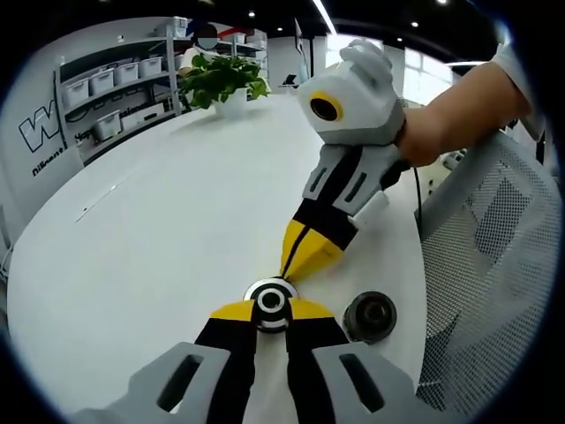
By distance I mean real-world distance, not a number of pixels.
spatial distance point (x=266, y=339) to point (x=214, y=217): 6.1 in
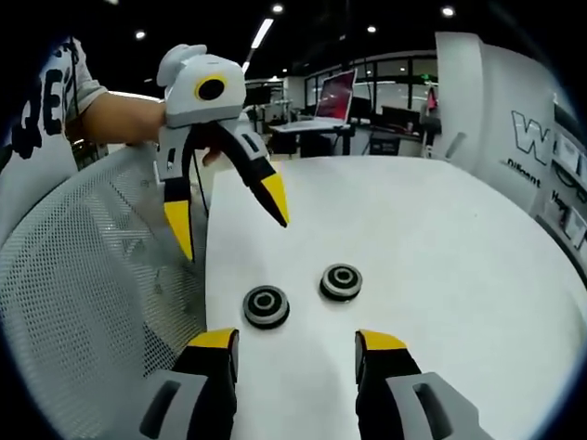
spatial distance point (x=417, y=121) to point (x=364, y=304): 101.3 in
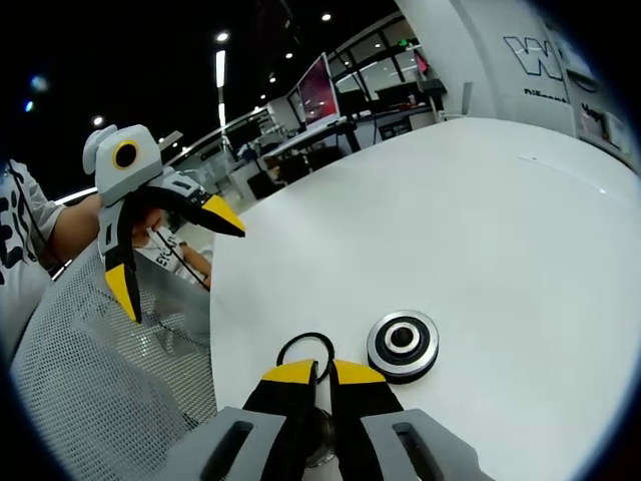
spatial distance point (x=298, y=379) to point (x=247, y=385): 3.4 in
